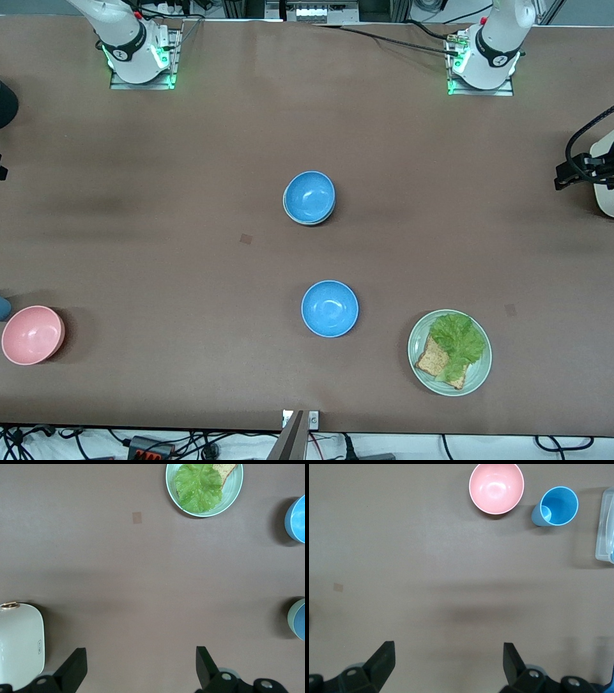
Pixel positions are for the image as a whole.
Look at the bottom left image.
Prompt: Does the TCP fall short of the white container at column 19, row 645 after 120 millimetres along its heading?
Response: Yes.

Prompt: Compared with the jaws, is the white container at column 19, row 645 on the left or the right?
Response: Left.

